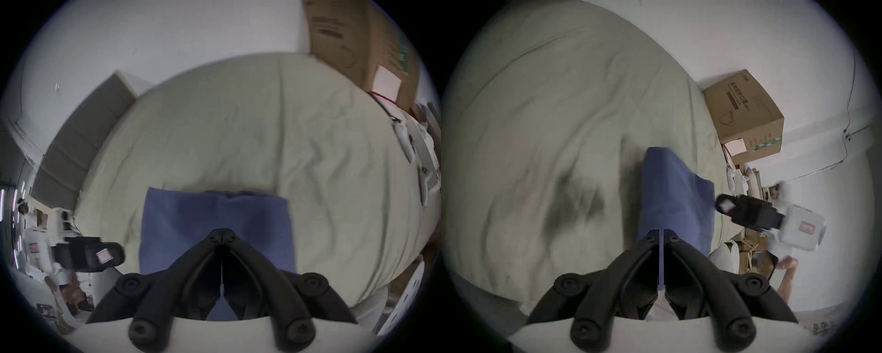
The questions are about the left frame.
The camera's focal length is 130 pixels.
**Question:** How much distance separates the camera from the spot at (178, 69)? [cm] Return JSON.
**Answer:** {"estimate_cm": 75.8}

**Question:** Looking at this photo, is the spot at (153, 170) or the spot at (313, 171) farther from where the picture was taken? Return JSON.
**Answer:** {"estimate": "spot at (153, 170)"}

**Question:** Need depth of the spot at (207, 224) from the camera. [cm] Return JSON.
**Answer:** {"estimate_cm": 17.9}

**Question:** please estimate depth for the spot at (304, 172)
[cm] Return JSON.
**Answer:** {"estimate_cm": 17.9}

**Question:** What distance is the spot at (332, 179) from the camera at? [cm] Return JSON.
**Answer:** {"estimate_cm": 15.9}

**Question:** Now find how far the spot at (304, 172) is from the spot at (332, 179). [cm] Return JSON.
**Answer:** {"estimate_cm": 5.1}

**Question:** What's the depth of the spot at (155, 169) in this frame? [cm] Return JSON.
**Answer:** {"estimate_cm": 28.8}

